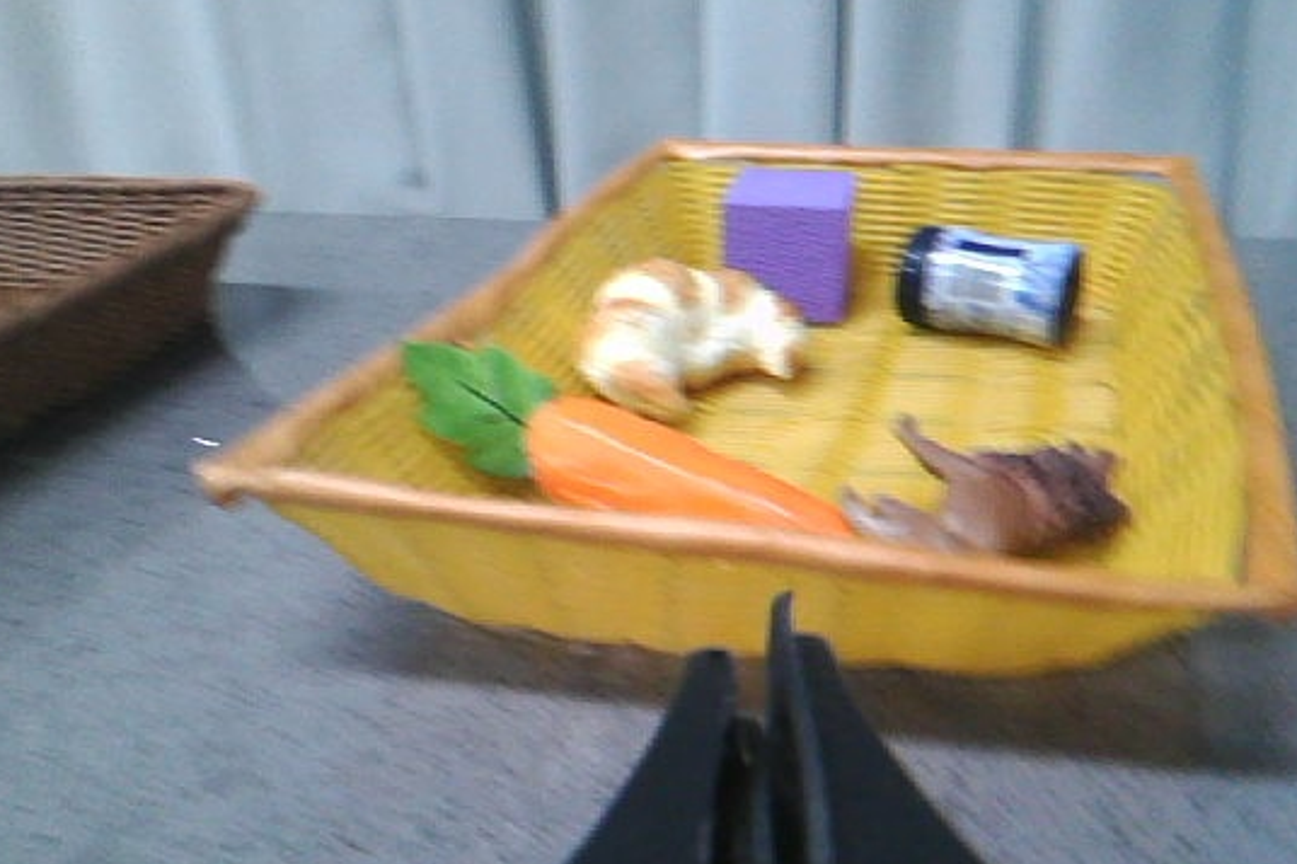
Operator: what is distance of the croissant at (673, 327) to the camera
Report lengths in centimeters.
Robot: Somewhere near 50.4 cm.
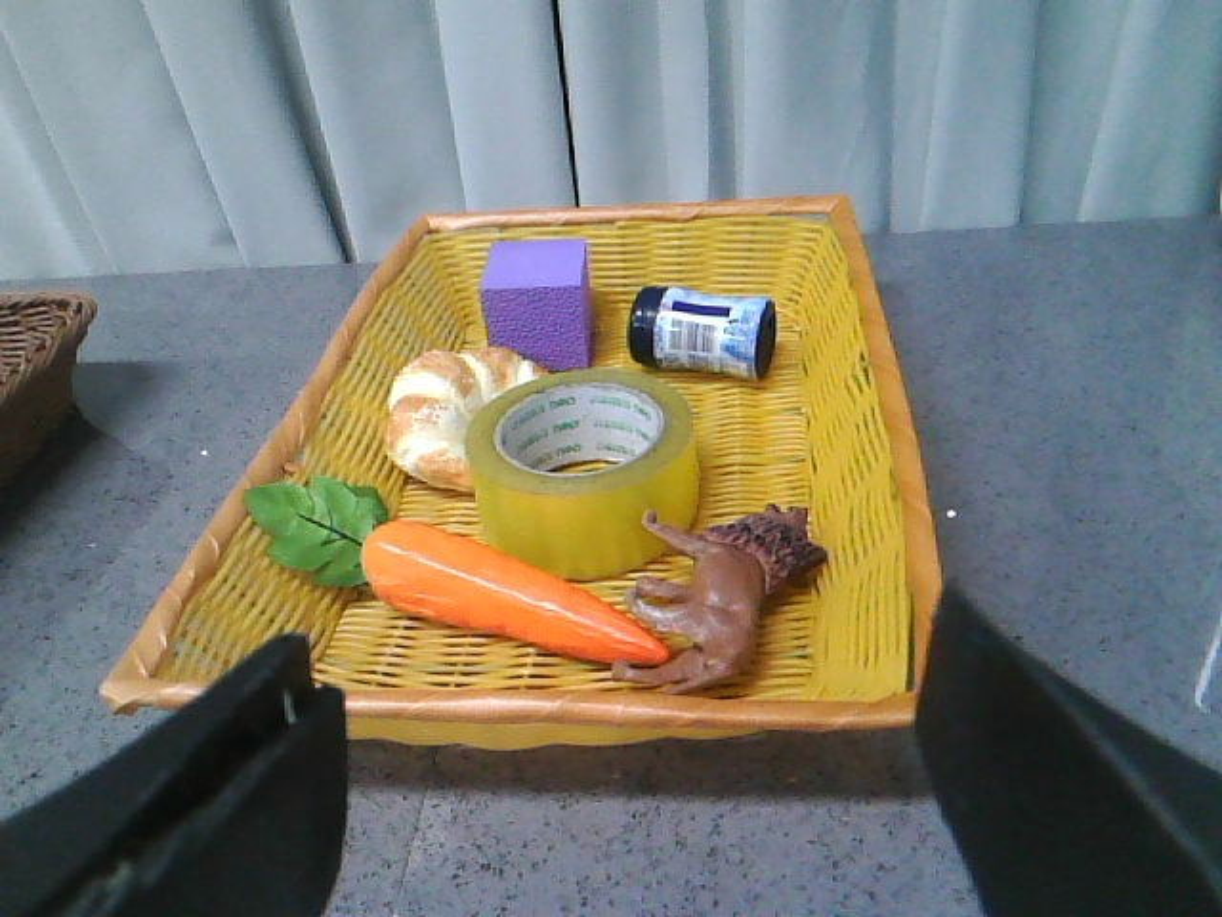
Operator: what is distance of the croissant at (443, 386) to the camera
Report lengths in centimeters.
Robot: Somewhere near 49.8 cm.
